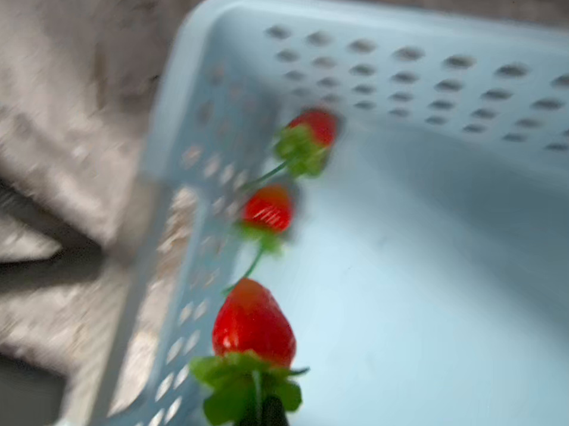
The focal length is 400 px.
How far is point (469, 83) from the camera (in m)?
0.14
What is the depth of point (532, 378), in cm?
16.7
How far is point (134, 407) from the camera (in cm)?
15.7
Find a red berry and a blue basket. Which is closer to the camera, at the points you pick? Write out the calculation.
Red berry: pixel (267, 212), depth: about 19.4 cm
Blue basket: pixel (561, 286), depth: about 16.9 cm
Depths: 16.9 < 19.4
Closer to the camera: blue basket
